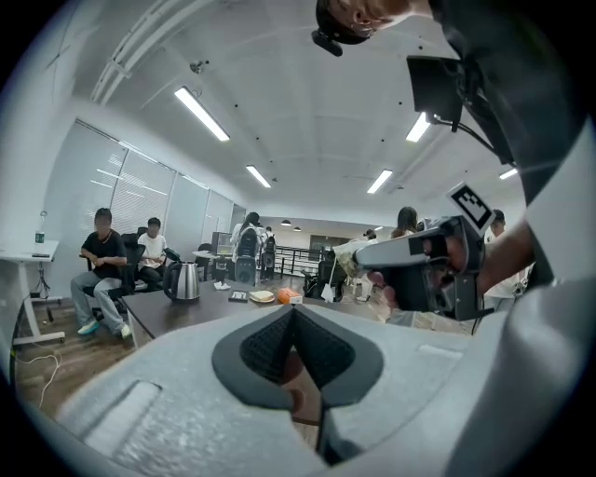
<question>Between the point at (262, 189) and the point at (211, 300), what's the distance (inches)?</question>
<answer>215.9 inches.</answer>
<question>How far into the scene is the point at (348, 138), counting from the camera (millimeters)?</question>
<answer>2845 millimeters.</answer>
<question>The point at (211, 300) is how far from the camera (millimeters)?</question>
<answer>692 millimeters.</answer>
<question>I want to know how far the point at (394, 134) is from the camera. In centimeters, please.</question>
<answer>227.8 centimeters.</answer>
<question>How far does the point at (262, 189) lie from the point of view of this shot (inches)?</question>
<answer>219.8 inches.</answer>
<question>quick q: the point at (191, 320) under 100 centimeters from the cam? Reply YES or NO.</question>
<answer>YES.</answer>
